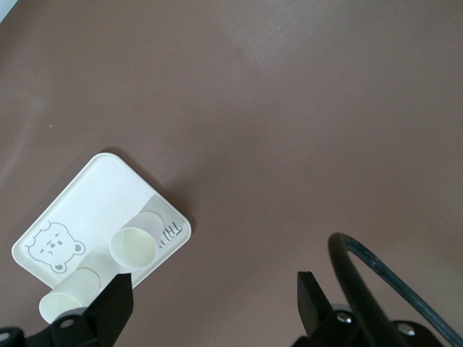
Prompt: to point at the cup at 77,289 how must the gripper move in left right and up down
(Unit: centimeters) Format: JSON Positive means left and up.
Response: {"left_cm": 25.7, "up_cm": -17.6}

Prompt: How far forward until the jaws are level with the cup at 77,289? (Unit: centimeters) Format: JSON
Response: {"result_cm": 30.3}

